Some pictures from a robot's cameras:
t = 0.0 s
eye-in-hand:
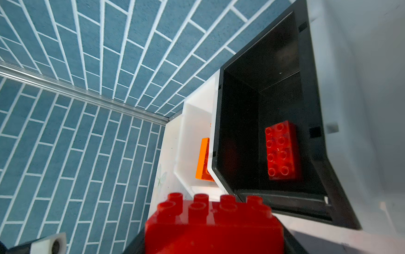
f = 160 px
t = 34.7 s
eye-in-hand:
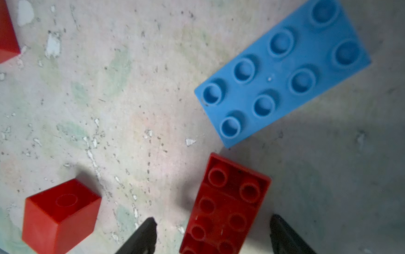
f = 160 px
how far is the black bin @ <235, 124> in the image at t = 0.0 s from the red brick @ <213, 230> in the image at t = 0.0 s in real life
Just about 16.3 centimetres.

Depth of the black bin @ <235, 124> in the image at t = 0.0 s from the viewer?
21.4 centimetres from the camera.

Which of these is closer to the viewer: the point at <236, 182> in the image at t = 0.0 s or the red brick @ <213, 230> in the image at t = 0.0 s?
The red brick @ <213, 230> in the image at t = 0.0 s is closest.

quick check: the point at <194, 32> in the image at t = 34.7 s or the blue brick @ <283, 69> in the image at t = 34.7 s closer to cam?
The blue brick @ <283, 69> in the image at t = 34.7 s is the nearer one.

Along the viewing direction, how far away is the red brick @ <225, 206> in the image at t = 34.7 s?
Looks like 7.9 centimetres.

